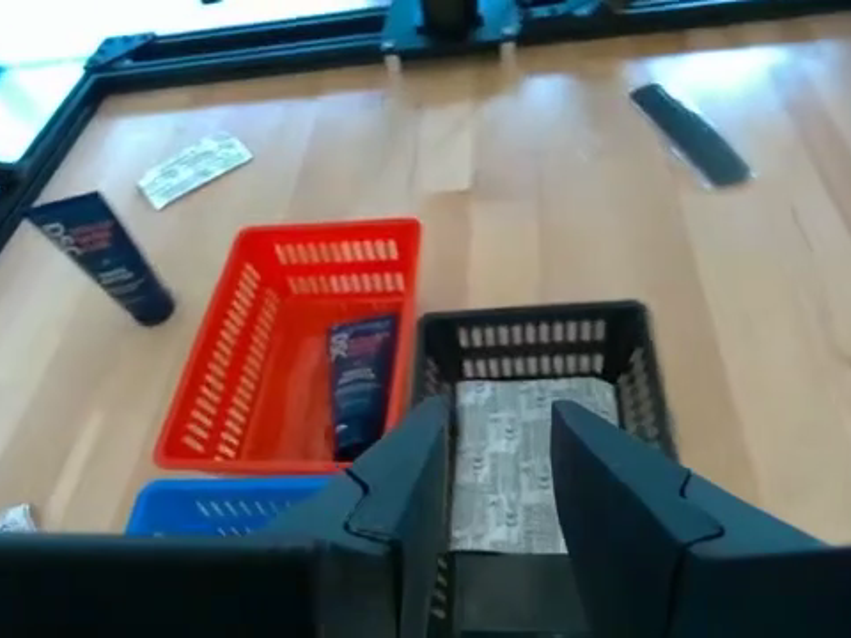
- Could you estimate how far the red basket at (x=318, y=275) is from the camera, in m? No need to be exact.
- The depth is 0.36 metres.
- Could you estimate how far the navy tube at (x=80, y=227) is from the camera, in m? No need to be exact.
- The depth is 0.33 metres.
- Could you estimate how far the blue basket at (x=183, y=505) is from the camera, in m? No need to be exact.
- The depth is 0.26 metres.
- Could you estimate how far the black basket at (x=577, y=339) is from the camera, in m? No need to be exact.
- The depth is 0.30 metres.
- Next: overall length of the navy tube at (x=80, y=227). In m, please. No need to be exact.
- It's 0.10 metres long.
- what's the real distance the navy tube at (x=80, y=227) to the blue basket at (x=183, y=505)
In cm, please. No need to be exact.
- About 18 centimetres apart.
